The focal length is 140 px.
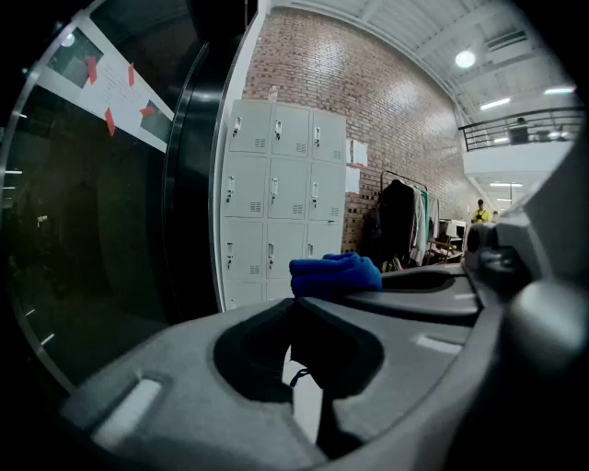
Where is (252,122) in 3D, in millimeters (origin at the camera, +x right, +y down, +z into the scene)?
(-297, -787, 804)

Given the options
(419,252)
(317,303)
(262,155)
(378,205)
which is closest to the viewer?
(317,303)

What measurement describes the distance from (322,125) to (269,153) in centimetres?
48.5

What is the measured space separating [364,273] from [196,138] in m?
0.98

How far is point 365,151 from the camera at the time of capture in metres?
1.43

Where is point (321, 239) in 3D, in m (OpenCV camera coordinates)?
(0.200, 0.042, 1.022)

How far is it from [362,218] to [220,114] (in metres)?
1.63

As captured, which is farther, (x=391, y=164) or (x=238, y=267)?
(x=391, y=164)

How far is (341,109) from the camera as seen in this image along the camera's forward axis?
4.268ft

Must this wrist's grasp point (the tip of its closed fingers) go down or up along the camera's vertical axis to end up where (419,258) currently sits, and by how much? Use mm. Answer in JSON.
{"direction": "down", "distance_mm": 254}

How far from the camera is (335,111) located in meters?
1.29

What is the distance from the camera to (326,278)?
0.11m

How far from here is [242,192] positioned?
0.87 m

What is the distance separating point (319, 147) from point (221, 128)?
69.3 cm

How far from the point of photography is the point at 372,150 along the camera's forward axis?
1.45 metres

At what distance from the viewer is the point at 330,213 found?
3.313 feet

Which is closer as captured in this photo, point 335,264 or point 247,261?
point 335,264

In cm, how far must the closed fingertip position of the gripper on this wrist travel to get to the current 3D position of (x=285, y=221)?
85.5

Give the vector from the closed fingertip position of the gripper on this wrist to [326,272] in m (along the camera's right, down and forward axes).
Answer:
(0.018, -0.021, 0.002)

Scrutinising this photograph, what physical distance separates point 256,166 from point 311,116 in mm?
593

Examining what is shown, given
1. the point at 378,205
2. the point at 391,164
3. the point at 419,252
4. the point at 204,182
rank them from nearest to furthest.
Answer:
the point at 204,182, the point at 378,205, the point at 419,252, the point at 391,164

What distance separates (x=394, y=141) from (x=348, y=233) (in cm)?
154.8

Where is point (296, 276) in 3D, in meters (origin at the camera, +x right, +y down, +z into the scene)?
(0.002, 0.039, 0.125)

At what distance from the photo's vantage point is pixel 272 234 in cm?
94.4

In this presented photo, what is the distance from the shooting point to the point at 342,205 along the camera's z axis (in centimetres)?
102.1

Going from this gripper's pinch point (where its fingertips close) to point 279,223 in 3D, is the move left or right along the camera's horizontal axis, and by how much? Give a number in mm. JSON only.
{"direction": "left", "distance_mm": 114}

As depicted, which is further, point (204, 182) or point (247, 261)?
point (247, 261)
